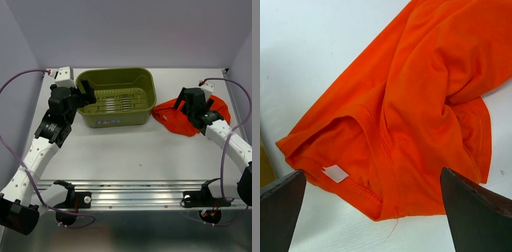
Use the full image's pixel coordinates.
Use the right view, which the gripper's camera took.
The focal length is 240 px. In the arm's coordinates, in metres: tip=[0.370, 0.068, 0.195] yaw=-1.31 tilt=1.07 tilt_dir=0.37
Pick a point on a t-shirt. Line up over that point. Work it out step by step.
T-shirt: at (427, 89)
Spot straight below the gripper: (399, 181)
Gap right in the picture ≈ 0.038 m
Gap up in the picture ≈ 0.101 m
Picture right, in the arm's axes = (cos(yaw), sin(yaw)) = (cos(-1.31), sin(-1.31)) = (0.258, -0.966)
Picture up, in the arm's axes = (-sin(yaw), cos(yaw)) = (0.966, 0.258)
Move = gap right × picture right + gap up × picture up = 0.038 × (0.258, -0.966) + 0.101 × (0.966, 0.258) = (0.107, -0.011) m
Goal = tip + move = (0.370, 0.068) + (0.107, -0.011) = (0.477, 0.057) m
Distance to move = √(0.107² + (-0.011)²) = 0.108 m
Lined up before moving (within 0.02 m)? 0.108 ≥ 0.02, so no
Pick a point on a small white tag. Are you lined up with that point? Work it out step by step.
Small white tag: at (334, 173)
Spot straight below the gripper: (399, 181)
Gap right in the picture ≈ -0.084 m
Gap up in the picture ≈ 0.012 m
Picture right, in the arm's axes = (cos(yaw), sin(yaw)) = (cos(-1.31), sin(-1.31)) = (0.258, -0.966)
Picture up, in the arm's axes = (-sin(yaw), cos(yaw)) = (0.966, 0.258)
Move = gap right × picture right + gap up × picture up = -0.084 × (0.258, -0.966) + 0.012 × (0.966, 0.258) = (-0.010, 0.084) m
Goal = tip + move = (0.370, 0.068) + (-0.010, 0.084) = (0.360, 0.152) m
Distance to move = √((-0.010)² + 0.084²) = 0.085 m
Lined up (within 0.02 m)? 0.085 ≥ 0.02, so no
